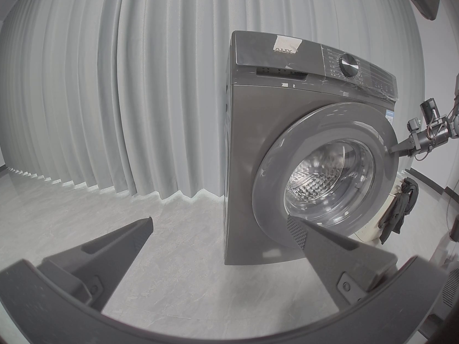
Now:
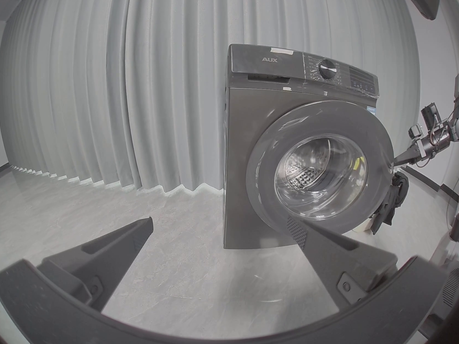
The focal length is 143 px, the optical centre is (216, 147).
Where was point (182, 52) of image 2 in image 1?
[178, 47]
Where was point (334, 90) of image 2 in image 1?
[355, 91]
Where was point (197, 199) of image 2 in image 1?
[195, 207]
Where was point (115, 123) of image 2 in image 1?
[108, 125]
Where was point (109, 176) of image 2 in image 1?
[103, 181]
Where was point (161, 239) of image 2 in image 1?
[156, 252]
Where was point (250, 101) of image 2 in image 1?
[258, 101]
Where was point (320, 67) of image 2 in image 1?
[341, 62]
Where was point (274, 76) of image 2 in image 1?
[287, 70]
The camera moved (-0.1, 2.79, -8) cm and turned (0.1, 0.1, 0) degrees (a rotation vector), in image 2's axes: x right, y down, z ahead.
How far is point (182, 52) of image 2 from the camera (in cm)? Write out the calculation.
In image 1: (178, 47)
Lens distortion: too large to triangulate
Depth by eye ≈ 74.5 cm
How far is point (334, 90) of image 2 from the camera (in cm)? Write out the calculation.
In image 1: (355, 91)
Lens distortion: too large to triangulate
Depth by eye ≈ 34.6 cm
